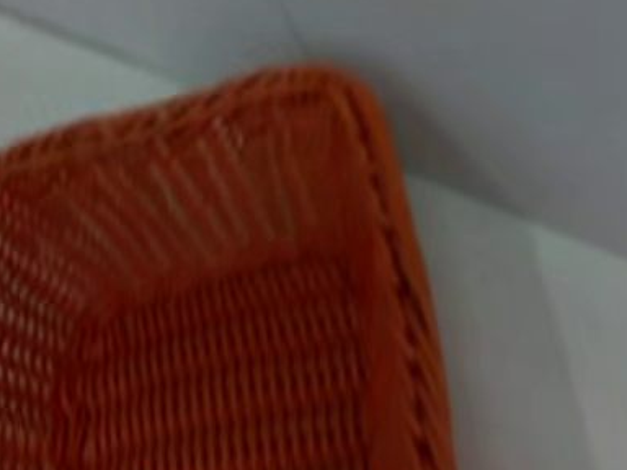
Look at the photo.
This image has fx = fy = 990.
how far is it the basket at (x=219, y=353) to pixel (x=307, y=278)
0.051m
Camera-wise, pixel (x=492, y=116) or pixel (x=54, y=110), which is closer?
pixel (x=492, y=116)
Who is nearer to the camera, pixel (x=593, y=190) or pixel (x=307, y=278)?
pixel (x=593, y=190)
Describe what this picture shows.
A blurry close-up looks down into the corner of an empty orange-red woven basket on a pale surface beside a grey-white area.
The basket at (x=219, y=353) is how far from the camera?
0.441m
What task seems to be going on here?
The camera is held over an open container, perhaps to put something in or take something out, but the exact task isn't clear.
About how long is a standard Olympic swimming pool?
50 metres
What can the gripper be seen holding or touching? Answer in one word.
Nothing
